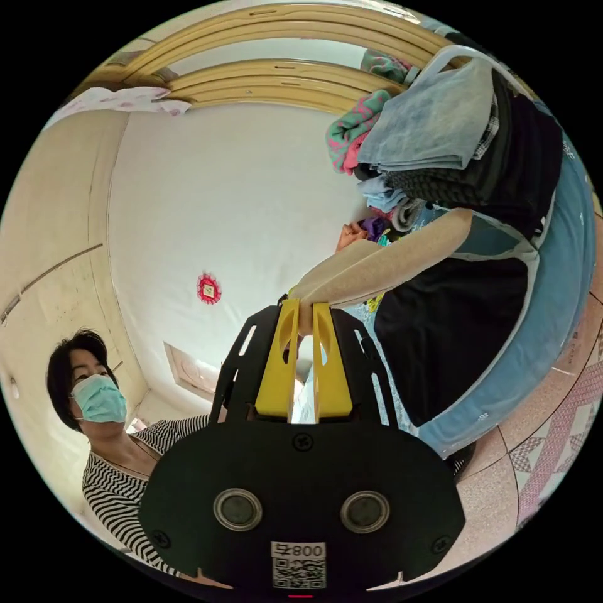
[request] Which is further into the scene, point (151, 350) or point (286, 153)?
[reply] point (151, 350)
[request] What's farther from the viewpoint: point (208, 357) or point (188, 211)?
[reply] point (208, 357)
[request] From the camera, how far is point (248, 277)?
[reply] 1.25 m
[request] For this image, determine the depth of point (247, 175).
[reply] 0.91 m
